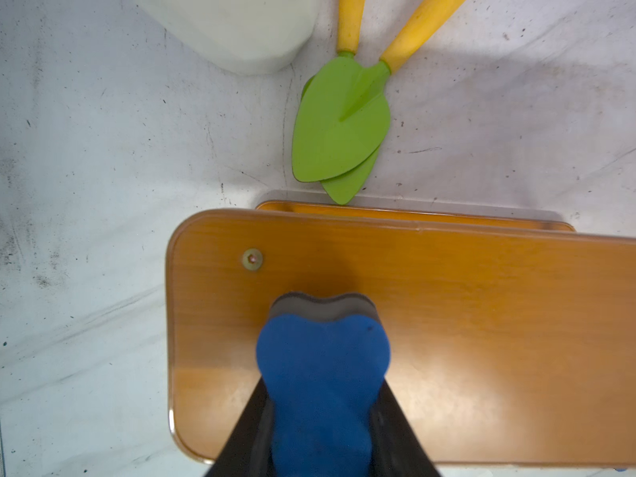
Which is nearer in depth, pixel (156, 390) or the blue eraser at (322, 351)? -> blue eraser at (322, 351)
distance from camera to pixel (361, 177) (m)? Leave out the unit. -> 0.224
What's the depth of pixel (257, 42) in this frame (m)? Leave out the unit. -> 0.156
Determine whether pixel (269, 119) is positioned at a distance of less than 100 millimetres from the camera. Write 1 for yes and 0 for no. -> 0
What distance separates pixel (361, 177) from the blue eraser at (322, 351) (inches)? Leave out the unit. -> 6.8
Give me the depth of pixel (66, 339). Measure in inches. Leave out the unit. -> 9.9
